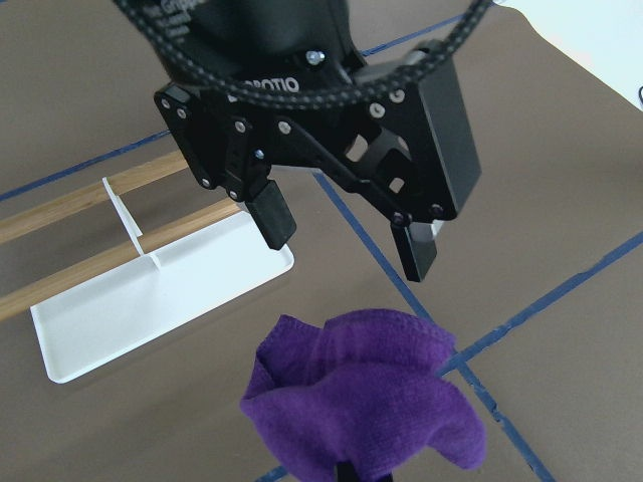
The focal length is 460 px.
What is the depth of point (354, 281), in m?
0.465
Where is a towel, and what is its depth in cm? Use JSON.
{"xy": [362, 407], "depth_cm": 14.3}
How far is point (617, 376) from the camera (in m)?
0.413
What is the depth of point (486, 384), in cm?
41.0
